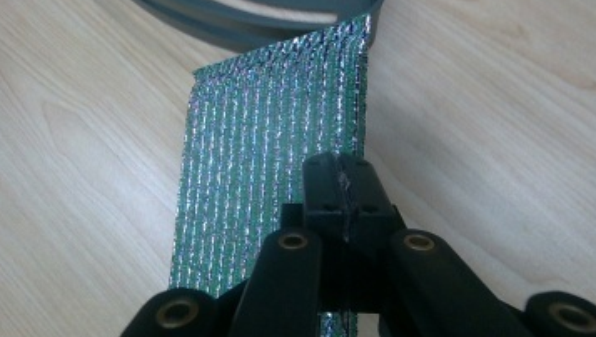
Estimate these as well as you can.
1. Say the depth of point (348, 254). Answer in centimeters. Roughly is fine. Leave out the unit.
8
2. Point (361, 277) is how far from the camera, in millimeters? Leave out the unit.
79
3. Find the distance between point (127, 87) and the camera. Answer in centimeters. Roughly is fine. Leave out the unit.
22
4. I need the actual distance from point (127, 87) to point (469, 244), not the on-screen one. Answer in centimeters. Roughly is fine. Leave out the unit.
22
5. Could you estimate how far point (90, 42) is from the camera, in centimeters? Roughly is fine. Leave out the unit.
22
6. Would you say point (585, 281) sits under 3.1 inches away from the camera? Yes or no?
No.
